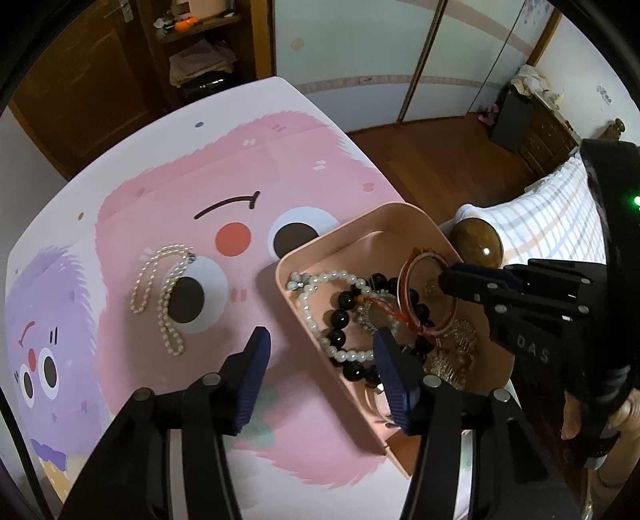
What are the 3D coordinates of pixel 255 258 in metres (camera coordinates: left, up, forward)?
(0.055, 0.011, 0.209)

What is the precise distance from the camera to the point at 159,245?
0.677 feet

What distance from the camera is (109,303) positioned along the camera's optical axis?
7.18 inches

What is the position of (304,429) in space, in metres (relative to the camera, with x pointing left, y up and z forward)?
(0.011, -0.124, 0.165)

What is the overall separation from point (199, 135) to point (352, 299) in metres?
0.279

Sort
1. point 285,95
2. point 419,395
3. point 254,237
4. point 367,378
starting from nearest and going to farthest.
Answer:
point 419,395 < point 367,378 < point 254,237 < point 285,95

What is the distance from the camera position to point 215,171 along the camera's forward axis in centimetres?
24.0

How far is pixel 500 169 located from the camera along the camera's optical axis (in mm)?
1252

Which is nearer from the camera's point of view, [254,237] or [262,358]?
[262,358]

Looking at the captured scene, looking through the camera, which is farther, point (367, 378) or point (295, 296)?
point (295, 296)

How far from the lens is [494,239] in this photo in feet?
1.124

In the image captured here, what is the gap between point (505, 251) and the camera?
377 millimetres

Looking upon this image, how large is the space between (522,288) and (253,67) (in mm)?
925

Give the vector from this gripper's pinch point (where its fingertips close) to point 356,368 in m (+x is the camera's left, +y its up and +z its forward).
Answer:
(-0.026, -0.032, 0.028)

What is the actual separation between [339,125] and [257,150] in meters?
1.041

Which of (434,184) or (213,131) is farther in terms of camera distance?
(434,184)

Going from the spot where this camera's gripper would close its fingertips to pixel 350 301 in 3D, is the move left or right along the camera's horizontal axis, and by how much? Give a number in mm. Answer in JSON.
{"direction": "right", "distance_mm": 25}

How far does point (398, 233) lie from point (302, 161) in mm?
128

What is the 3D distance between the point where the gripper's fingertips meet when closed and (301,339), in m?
0.063

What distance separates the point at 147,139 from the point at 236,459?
40.8 cm

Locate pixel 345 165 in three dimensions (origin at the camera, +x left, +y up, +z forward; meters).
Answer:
(-0.029, 0.116, 0.251)

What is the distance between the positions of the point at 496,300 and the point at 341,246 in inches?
5.09

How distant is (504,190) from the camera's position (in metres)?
1.186

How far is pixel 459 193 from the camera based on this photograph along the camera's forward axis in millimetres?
1125

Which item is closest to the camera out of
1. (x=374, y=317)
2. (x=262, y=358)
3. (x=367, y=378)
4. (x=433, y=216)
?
(x=262, y=358)

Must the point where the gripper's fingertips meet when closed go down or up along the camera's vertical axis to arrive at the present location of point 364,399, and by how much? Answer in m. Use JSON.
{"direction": "down", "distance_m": 0.064}

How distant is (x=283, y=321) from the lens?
0.193 m
